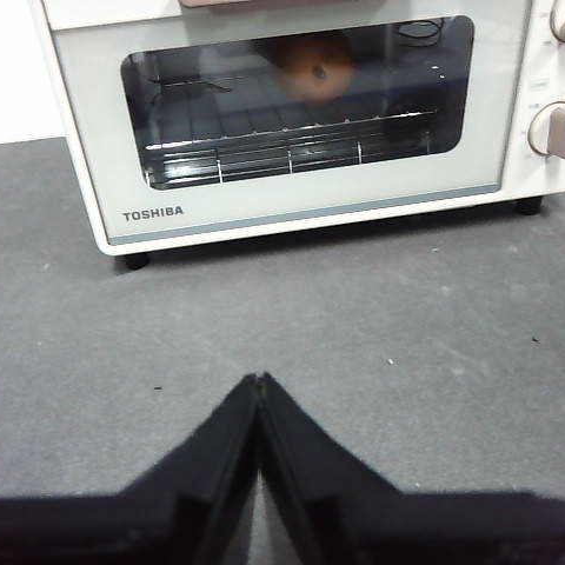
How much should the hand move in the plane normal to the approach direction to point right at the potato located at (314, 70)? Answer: Right 0.035m and up 0.079m.
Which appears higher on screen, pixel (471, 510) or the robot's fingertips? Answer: The robot's fingertips.
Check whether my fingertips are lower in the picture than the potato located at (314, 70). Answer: Yes.
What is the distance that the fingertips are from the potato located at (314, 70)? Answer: About 0.274m.
